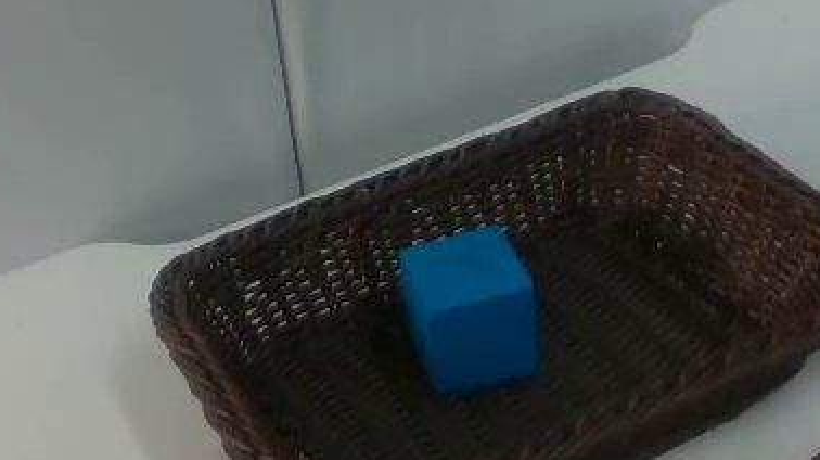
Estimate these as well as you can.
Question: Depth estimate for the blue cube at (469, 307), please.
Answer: 56.9 cm

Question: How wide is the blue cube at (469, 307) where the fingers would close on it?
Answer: 5.5 cm

